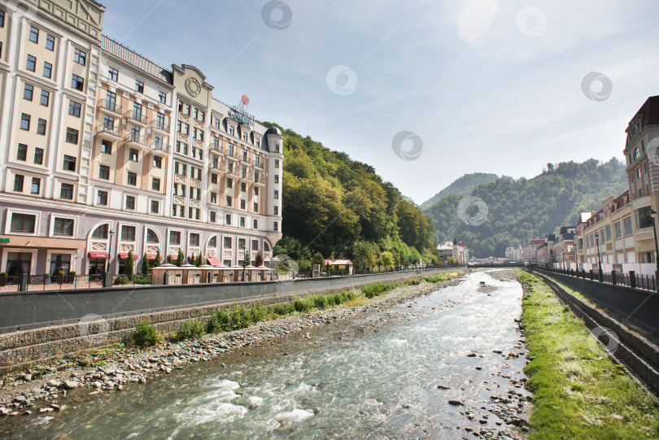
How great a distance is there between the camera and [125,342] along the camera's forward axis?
18016 mm

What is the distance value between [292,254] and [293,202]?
1210 cm

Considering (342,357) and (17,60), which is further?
(17,60)

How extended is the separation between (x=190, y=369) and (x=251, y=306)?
11.4m

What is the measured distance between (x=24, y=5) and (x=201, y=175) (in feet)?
68.0

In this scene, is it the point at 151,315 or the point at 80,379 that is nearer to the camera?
the point at 80,379

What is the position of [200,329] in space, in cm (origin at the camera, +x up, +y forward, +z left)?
(-719, 2102, 845)

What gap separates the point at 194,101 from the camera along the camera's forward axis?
131 feet

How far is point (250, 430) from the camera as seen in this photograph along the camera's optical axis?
10523 mm

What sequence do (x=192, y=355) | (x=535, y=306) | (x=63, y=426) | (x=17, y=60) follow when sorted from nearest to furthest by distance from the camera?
(x=63, y=426)
(x=192, y=355)
(x=17, y=60)
(x=535, y=306)

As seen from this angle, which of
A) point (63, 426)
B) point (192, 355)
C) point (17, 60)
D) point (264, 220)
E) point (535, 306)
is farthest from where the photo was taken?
point (264, 220)

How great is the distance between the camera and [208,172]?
41844mm

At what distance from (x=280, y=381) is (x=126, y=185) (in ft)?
92.1

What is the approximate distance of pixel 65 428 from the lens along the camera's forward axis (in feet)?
34.1

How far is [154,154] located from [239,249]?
1636 cm

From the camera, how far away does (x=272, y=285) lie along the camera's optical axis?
31984mm

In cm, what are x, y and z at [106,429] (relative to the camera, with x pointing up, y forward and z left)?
(-678, 1037, 719)

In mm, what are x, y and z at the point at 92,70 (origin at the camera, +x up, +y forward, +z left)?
(13684, 29328, 21679)

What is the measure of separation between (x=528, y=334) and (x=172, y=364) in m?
21.6

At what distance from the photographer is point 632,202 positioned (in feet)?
116

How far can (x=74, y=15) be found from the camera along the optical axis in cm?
2811

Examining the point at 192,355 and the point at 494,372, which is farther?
the point at 192,355

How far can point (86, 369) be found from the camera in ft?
48.6
